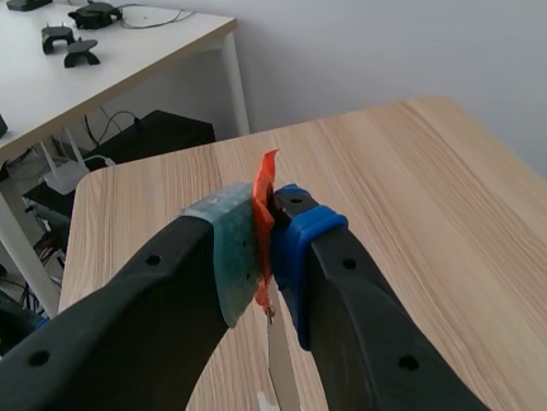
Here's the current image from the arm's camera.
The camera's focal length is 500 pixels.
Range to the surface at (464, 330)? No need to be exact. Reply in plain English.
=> Approximately 46 cm.
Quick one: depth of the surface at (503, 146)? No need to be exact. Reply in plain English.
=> That's 67 cm.
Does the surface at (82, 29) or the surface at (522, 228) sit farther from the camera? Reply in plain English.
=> The surface at (82, 29) is deeper.
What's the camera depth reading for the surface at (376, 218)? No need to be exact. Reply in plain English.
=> The depth is 60 cm.
